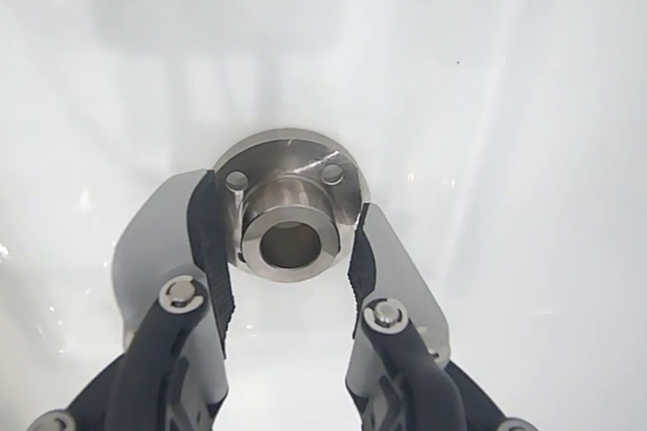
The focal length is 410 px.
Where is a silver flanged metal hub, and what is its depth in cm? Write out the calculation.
Position in the image: (294, 193)
Edge pixels: (283, 129), (305, 279)
Apparent size = sqrt((305 - 283)^2 + (279 - 129)^2) = 152 px
True size ≈ 4.9 cm
Distance = focal length * true size / apparent size = 410 * 4.9 / 152 = 13.2 cm
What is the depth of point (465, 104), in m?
0.127
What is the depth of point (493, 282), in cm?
17.2
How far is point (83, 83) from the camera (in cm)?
11.5
